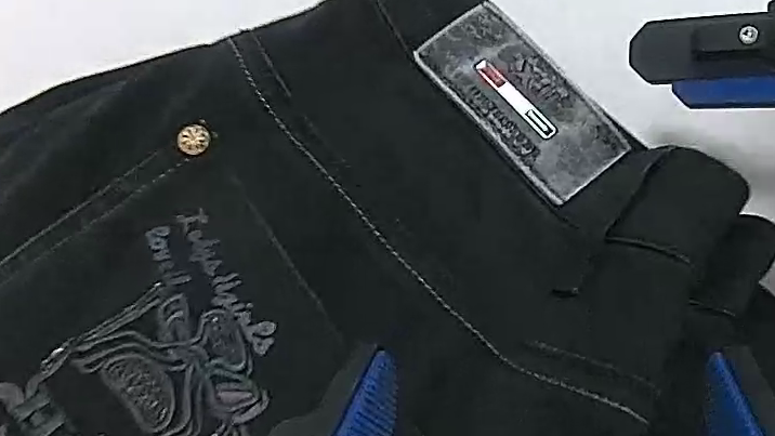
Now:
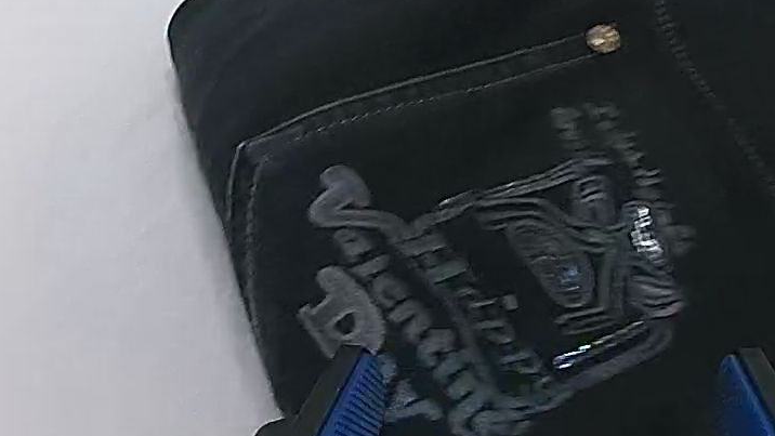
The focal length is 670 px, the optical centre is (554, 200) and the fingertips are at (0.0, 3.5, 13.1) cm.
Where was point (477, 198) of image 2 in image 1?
[77, 345]
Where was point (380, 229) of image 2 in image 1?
[1, 400]
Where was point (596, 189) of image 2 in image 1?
[177, 308]
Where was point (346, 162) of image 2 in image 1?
out of view
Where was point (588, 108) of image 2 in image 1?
[179, 221]
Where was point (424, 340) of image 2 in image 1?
out of view
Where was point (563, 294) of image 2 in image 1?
[149, 421]
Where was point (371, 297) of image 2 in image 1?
out of view
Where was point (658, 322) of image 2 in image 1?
[236, 430]
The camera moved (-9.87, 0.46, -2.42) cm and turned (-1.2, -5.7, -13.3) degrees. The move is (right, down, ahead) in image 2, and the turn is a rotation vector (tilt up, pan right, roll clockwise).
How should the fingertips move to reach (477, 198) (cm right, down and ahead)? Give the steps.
In image 1: (77, 345)
Lens distortion: too large to triangulate
Estimated depth ≈ 17.6 cm
Right of the camera = (x − centre x) × depth ÷ focal length = (477 − 554) × 17.6 ÷ 670 = -2.0 cm
Down from the camera = (y − centre y) × depth ÷ focal length = (198 − 200) × 17.6 ÷ 670 = -0.1 cm
From the fingertips = (right, down, depth) − fingertips = (-2.0, -0.1, 17.6) − (0.0, 3.5, 13.1) = (-2.0, -3.6, 4.5) cm
If I closed now, would that point be between the fingertips? no
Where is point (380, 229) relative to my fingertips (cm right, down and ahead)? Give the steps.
In image 1: (1, 400)
Lens distortion: too large to triangulate
Estimated depth ≈ 16.6 cm
Right of the camera = (x − centre x) × depth ÷ focal length = (380 − 554) × 16.6 ÷ 670 = -4.3 cm
Down from the camera = (y − centre y) × depth ÷ focal length = (229 − 200) × 16.6 ÷ 670 = 0.7 cm
From the fingertips = (right, down, depth) − fingertips = (-4.3, 0.7, 16.6) − (0.0, 3.5, 13.1) = (-4.3, -2.8, 3.5) cm
If I closed now, would that point be between the fingertips? no
